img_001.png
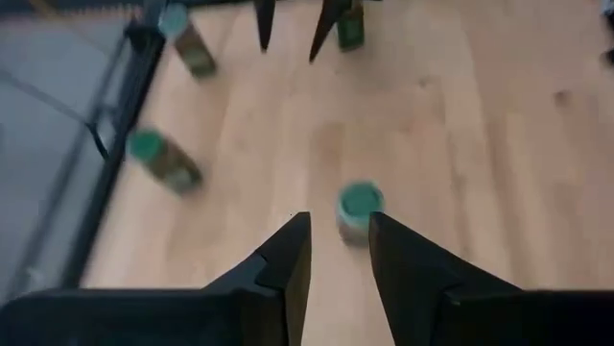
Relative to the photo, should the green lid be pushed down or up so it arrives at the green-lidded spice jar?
Up
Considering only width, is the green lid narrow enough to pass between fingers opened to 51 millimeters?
Yes
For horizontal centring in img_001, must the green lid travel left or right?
Right
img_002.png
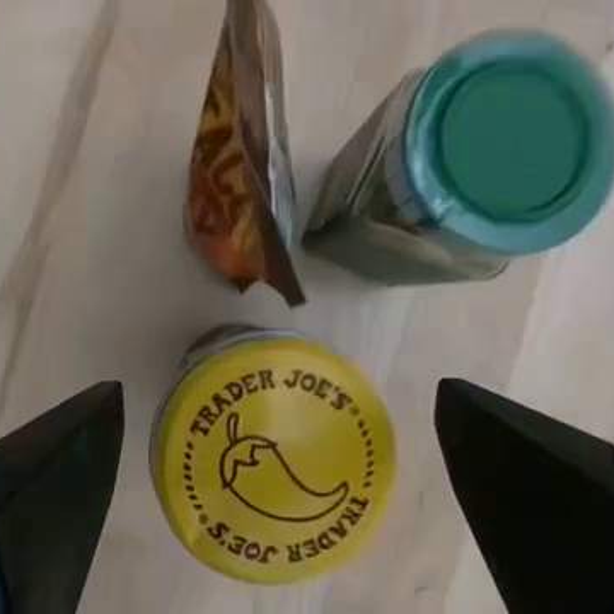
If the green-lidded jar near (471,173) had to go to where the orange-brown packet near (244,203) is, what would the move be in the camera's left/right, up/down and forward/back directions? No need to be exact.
Left 45 millimeters, down 6 millimeters and forward 0 millimeters
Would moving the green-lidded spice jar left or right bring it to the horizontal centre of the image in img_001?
Right
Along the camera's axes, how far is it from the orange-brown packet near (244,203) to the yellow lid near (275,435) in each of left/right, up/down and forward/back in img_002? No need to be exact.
Right 6 millimeters, down 45 millimeters and back 3 millimeters
